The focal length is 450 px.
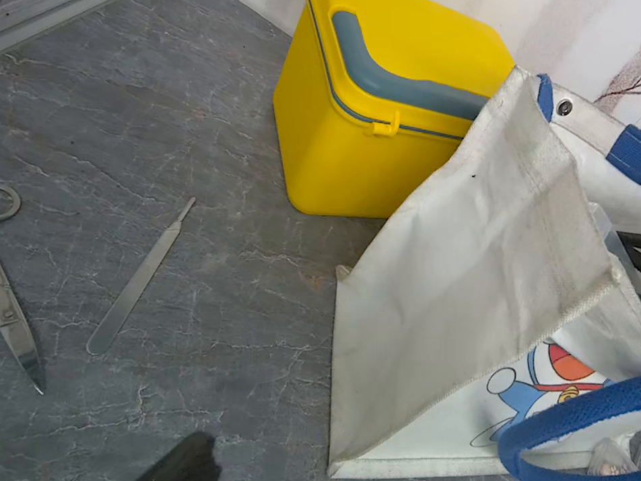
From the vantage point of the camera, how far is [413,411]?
256 mm

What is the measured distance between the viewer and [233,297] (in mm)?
359

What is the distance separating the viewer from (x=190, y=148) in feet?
1.347

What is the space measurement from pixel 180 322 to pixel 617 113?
0.513 meters

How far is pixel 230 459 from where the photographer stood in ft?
1.014

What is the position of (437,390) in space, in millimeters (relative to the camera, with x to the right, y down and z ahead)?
(64, 75, 240)

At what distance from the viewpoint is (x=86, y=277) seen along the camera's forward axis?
33.4 cm

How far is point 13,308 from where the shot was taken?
1.017 feet

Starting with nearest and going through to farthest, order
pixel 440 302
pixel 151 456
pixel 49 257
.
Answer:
pixel 440 302 → pixel 151 456 → pixel 49 257

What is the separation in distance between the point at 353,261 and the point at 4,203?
9.16 inches

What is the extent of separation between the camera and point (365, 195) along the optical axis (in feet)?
1.303

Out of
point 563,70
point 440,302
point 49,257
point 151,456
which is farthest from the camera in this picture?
point 563,70

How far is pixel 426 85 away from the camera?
0.322 metres

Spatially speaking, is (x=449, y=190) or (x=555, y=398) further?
(x=555, y=398)

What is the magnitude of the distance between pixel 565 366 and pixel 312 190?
234 millimetres

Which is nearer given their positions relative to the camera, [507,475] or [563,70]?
[507,475]

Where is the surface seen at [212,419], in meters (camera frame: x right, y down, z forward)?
(-0.060, 0.102, 0.316)

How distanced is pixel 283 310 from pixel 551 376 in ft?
0.665

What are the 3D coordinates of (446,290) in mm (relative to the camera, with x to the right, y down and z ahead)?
(78, 29, 271)

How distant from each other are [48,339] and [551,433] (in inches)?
11.26

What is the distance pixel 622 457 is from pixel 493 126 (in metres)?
0.344

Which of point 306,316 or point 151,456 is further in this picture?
point 306,316

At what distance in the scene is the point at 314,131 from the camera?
356mm
